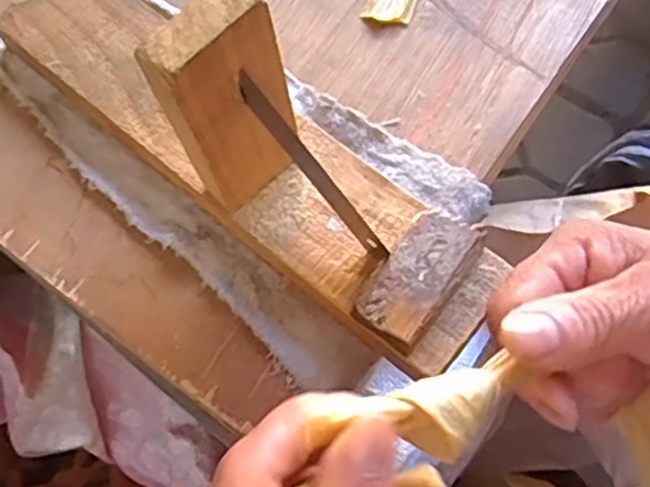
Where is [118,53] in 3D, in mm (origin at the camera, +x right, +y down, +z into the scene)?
(-101, -93, 340)

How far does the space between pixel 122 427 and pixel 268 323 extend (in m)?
0.22

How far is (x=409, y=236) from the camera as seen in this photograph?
0.28m

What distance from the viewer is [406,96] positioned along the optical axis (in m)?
0.35

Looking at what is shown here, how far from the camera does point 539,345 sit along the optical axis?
22.0 centimetres

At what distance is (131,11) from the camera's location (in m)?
0.35

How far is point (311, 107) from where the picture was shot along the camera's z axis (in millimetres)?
340

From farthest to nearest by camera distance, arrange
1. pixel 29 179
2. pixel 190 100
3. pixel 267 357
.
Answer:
1. pixel 29 179
2. pixel 267 357
3. pixel 190 100

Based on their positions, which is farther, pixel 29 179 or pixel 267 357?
pixel 29 179

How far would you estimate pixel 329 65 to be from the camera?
1.175 feet

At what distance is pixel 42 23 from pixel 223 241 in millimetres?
149

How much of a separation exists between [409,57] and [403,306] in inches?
5.90

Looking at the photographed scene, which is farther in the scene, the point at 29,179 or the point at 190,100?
the point at 29,179

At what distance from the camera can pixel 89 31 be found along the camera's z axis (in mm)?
346

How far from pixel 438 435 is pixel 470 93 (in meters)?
0.19

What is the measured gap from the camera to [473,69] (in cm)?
35.3

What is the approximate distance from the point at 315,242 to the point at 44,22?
7.23 inches

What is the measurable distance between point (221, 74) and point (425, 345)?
128mm

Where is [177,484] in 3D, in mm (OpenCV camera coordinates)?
(-82, 133, 410)

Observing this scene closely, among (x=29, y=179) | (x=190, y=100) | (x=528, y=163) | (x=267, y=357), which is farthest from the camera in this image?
(x=528, y=163)

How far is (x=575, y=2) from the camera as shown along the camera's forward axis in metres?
0.37

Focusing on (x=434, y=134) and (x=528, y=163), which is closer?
(x=434, y=134)

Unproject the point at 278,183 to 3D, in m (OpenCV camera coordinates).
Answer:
(-0.020, -0.027, 0.305)
